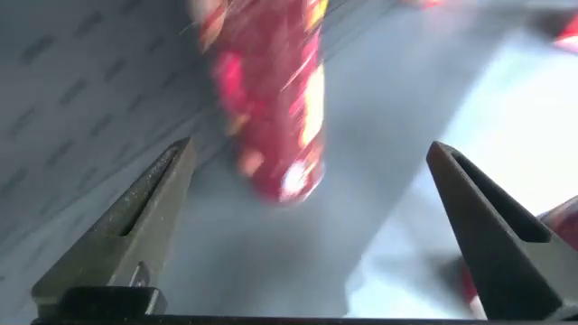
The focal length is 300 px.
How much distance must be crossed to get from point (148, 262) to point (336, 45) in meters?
0.333

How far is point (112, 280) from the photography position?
0.066m

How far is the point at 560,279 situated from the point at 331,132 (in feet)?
0.703

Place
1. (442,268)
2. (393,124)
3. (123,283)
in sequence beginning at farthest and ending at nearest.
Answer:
(393,124), (442,268), (123,283)

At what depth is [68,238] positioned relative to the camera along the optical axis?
0.615ft

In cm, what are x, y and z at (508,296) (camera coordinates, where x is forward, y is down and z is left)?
(7.6, 3.5, -5.9)

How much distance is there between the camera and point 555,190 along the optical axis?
240mm

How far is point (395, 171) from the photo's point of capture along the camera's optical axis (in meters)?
0.246

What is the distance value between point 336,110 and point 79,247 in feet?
0.822

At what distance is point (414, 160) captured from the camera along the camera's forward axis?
0.835 feet

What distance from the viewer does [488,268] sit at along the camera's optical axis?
84mm

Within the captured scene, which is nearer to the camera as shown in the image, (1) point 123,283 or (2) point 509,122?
(1) point 123,283

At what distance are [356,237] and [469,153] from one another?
141 mm

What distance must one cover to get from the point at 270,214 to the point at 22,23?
0.168m

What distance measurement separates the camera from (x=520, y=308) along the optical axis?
0.237 feet

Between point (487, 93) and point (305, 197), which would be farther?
point (487, 93)

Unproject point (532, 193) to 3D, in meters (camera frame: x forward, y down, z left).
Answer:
(0.237, 0.024, -0.201)

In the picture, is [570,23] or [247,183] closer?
[247,183]

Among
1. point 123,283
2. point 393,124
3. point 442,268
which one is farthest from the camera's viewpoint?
point 393,124

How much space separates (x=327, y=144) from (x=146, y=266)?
201mm

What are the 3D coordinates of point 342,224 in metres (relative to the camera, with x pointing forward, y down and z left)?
(0.213, 0.043, -0.040)

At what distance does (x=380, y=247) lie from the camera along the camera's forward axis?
202mm

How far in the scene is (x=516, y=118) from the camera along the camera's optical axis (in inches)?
11.51
